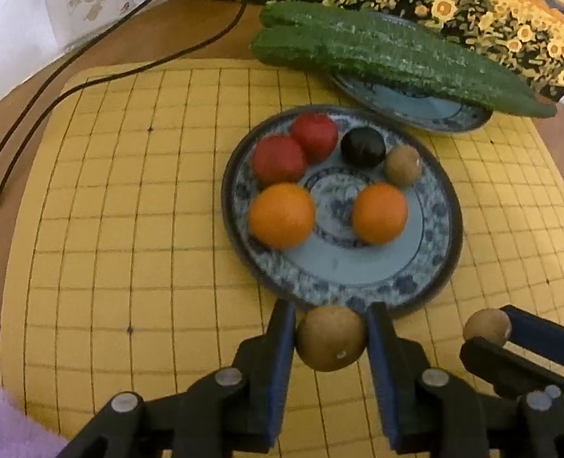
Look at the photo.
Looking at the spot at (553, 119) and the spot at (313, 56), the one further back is the spot at (553, 119).
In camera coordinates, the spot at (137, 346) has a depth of 6 inches.
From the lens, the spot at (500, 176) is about 10 inches away.
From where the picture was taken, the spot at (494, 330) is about 5 inches away.
